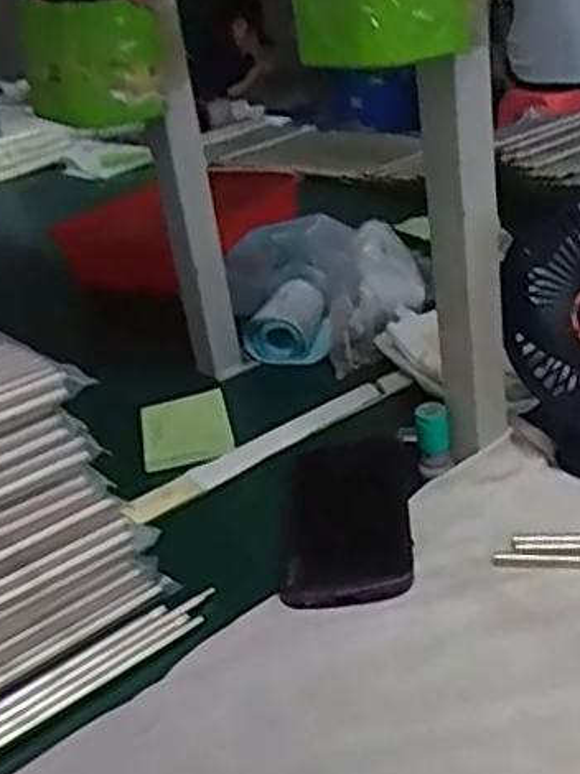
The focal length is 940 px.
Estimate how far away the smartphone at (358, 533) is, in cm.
60.4
